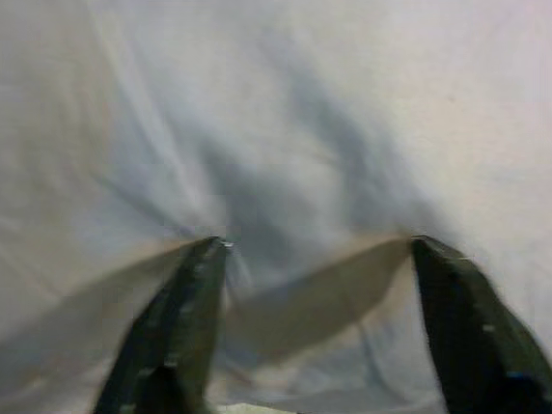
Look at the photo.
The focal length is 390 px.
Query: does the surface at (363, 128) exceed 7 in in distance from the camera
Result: no
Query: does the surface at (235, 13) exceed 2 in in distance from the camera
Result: yes
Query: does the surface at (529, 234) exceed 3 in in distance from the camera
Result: yes
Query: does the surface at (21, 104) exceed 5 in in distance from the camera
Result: no
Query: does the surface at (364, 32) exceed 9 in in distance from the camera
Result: no
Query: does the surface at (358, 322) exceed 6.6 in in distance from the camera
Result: no
